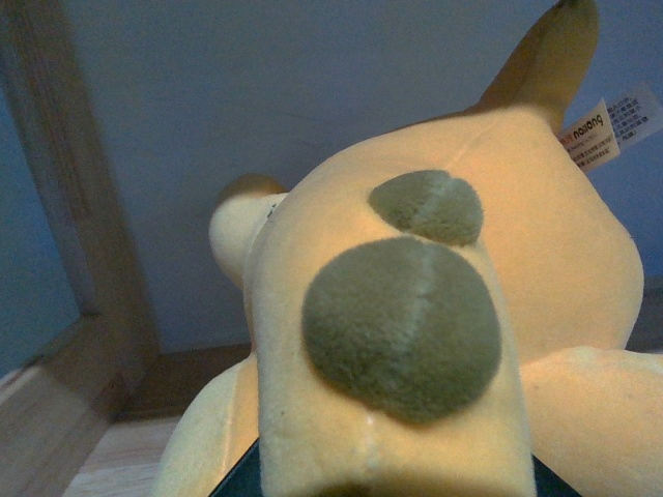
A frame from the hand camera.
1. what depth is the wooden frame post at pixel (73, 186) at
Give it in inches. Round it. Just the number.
11
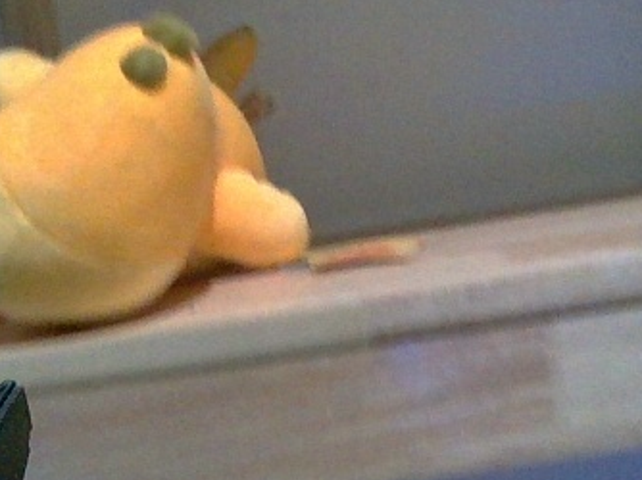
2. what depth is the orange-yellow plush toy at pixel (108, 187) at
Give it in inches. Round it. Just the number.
11
